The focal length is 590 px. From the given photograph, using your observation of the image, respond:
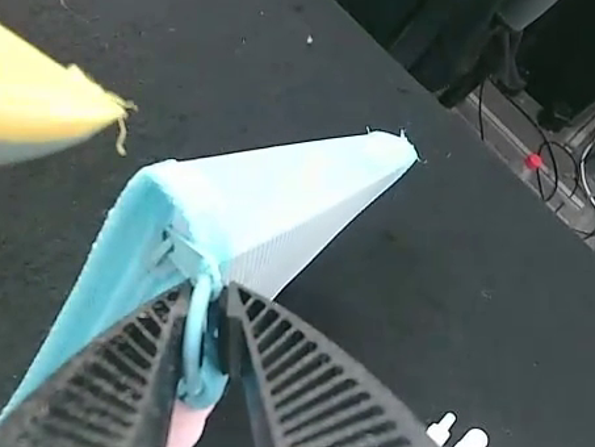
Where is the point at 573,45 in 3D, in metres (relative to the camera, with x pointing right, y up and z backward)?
(0.618, 0.401, -1.387)

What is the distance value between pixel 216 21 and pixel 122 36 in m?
0.069

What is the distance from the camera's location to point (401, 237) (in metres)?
0.394

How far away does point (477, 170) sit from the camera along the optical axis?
1.453 feet

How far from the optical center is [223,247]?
148mm

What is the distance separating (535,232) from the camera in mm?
435

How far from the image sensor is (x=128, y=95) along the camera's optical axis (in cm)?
36.4

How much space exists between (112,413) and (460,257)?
13.42 inches

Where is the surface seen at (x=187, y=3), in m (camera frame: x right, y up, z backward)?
(-0.078, 0.155, -0.412)

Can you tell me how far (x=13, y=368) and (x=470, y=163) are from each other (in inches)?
12.91

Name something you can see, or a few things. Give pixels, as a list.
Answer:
- pouch (260, 212)

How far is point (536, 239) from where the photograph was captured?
0.433m

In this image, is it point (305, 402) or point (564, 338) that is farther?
point (564, 338)

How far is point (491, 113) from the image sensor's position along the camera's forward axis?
1.552 metres

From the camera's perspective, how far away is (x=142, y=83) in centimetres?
37.1

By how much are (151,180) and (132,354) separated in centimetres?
5.2

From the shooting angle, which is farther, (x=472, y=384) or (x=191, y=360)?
(x=472, y=384)

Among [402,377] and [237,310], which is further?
[402,377]
